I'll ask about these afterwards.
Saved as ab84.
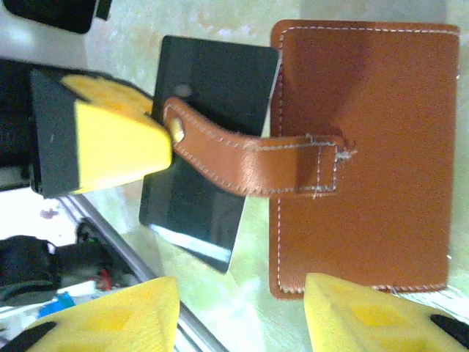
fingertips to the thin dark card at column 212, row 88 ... 0.071 m.
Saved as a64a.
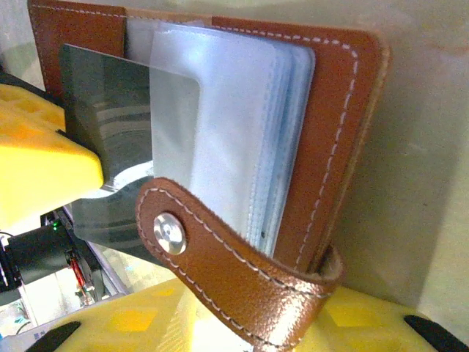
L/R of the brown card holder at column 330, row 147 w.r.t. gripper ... Right.
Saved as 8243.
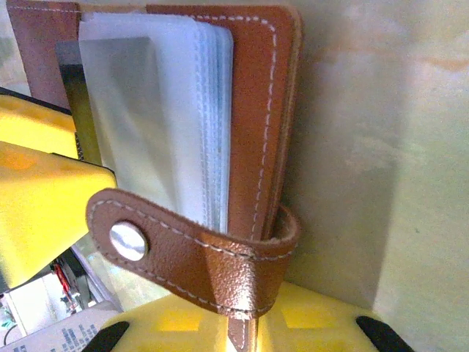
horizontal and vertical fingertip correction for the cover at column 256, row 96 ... Right: 0.002 m and up: 0.063 m.
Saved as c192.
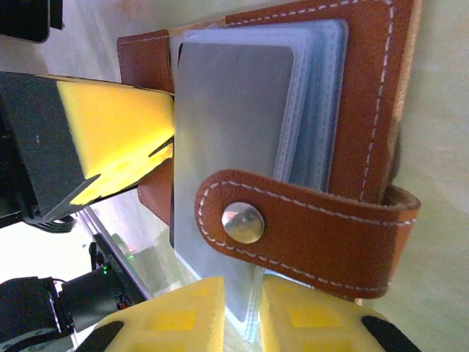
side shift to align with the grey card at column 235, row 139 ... Left: 0.002 m.
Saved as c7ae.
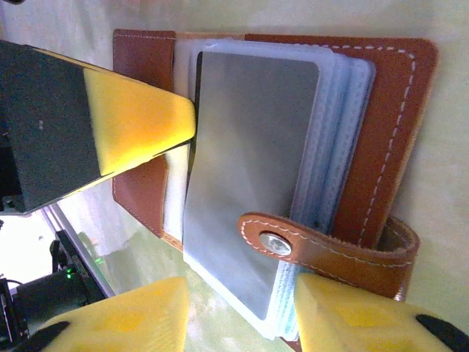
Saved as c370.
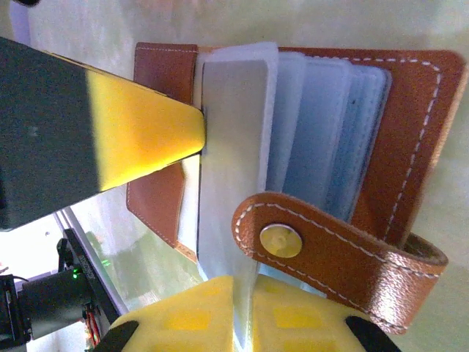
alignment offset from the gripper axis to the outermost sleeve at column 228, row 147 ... Left: 0.004 m and up: 0.042 m.
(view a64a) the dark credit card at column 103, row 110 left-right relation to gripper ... Left.
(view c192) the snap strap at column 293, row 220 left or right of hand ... Right.
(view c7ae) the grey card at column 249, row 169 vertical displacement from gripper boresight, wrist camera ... Up: 0.035 m.
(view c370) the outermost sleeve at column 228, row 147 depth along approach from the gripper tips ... 0.020 m.
